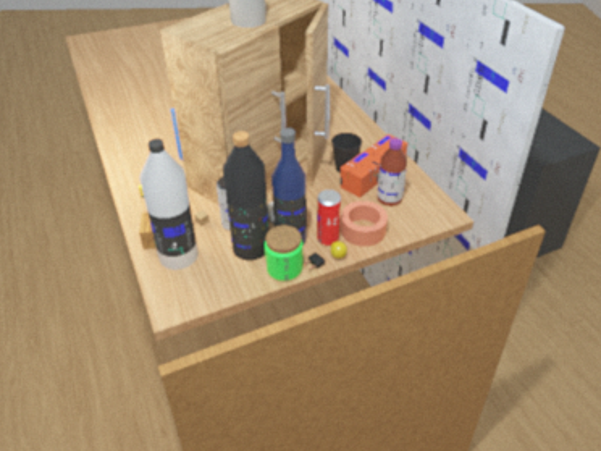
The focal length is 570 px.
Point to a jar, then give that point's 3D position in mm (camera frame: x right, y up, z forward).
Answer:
(283, 252), at (-35, -56, 1204)

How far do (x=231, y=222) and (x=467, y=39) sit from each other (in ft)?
2.369

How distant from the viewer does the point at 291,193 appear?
1221 millimetres

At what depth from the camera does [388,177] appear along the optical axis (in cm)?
138.3

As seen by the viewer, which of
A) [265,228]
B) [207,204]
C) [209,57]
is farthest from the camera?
[207,204]

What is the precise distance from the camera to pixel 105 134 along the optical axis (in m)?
1.698

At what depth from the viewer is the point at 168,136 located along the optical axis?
66.51 inches

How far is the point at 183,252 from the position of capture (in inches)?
49.98

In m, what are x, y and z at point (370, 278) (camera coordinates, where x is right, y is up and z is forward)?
(0.295, -0.220, 2.383)

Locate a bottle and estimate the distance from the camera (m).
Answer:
(391, 175), 1.377 m

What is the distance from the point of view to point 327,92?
4.367 ft

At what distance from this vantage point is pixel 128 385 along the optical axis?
2.090 metres

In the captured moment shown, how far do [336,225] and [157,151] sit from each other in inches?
16.97

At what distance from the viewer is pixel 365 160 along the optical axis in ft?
4.849

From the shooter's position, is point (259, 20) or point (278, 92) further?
point (278, 92)

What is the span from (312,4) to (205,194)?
0.542 meters

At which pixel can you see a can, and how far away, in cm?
(328, 217), 127.7 cm

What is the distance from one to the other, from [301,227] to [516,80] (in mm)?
588

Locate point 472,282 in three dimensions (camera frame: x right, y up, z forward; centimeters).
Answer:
(36.1, -11.8, 118.5)

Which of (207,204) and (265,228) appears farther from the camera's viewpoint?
(207,204)
